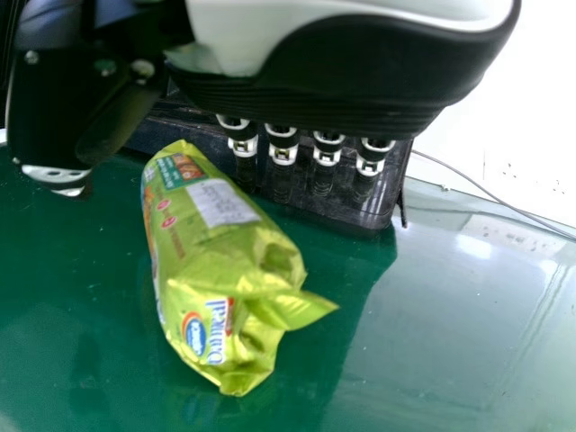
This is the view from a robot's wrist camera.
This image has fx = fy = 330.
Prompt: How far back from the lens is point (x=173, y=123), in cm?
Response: 27.6 cm

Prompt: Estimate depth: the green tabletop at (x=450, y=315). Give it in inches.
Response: 6.6 in

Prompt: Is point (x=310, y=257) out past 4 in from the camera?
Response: yes

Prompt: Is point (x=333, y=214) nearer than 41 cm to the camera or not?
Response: yes

